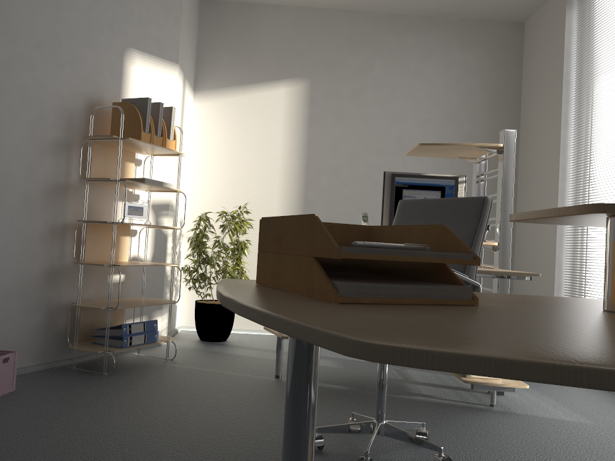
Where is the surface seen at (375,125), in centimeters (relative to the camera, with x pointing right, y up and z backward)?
(62, 96, -534)

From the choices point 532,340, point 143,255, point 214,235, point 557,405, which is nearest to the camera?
point 532,340

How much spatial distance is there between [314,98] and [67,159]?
8.12 ft

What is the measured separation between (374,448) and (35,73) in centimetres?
268

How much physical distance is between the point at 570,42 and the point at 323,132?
213 cm

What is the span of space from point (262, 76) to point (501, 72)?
2.20 meters

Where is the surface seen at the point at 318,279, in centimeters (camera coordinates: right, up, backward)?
(1, -6, -79)

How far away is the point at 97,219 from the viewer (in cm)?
377

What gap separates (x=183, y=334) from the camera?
4947 mm

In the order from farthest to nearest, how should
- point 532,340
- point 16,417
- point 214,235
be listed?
point 214,235 → point 16,417 → point 532,340

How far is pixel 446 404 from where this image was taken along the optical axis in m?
3.16

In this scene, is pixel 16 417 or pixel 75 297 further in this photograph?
pixel 75 297

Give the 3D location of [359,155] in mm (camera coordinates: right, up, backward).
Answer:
(468, 683, -5327)

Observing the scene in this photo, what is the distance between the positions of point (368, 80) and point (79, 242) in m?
2.99

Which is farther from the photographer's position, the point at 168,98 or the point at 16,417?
the point at 168,98

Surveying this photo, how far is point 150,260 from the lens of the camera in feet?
14.0

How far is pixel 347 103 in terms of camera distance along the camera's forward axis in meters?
5.33

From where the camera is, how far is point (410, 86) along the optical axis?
5366 mm

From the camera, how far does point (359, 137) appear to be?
210 inches

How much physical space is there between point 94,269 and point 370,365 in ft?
6.47

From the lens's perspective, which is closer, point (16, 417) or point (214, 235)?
point (16, 417)

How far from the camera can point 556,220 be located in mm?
1053

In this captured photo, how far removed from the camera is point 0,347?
316 cm
